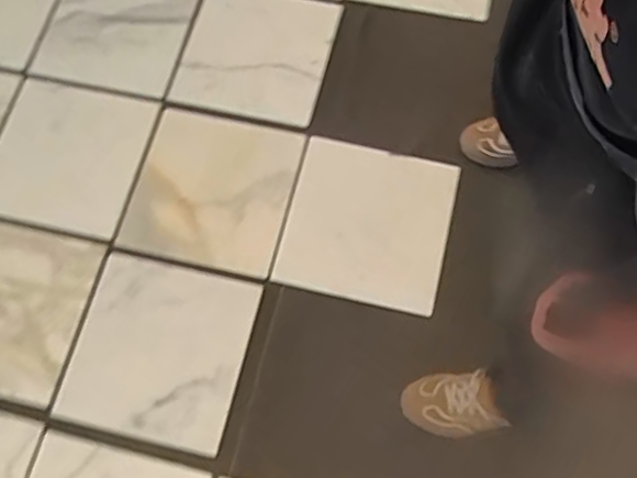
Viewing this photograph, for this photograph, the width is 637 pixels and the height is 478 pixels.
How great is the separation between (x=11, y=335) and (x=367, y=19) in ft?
3.292

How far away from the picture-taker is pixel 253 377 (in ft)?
4.244

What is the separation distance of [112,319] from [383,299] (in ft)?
1.751

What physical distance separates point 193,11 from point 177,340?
0.782 m

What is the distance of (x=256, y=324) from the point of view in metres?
1.325

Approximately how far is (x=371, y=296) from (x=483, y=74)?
539 mm

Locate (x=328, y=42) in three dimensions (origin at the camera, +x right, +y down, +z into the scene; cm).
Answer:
(2.4, -44.5, 152.1)

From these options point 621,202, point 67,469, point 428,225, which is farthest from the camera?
point 428,225

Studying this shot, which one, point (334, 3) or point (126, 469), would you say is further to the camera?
point (334, 3)

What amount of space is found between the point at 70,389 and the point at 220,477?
33.4 centimetres

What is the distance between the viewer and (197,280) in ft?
4.468

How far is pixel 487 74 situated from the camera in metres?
1.442

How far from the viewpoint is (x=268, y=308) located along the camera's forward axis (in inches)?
52.63

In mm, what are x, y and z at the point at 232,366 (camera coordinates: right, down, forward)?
(-163, 241, 1302)

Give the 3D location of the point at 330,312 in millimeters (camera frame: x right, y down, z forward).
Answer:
(23, 143, 1330)

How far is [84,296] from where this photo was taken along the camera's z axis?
137.5 cm

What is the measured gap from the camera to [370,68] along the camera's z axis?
58.52 inches

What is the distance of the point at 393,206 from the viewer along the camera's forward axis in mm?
1392

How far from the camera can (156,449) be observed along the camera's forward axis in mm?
1261

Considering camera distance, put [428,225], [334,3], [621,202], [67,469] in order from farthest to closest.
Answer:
1. [334,3]
2. [428,225]
3. [67,469]
4. [621,202]

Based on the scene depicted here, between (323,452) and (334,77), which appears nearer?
(323,452)

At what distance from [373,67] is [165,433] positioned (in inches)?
34.09
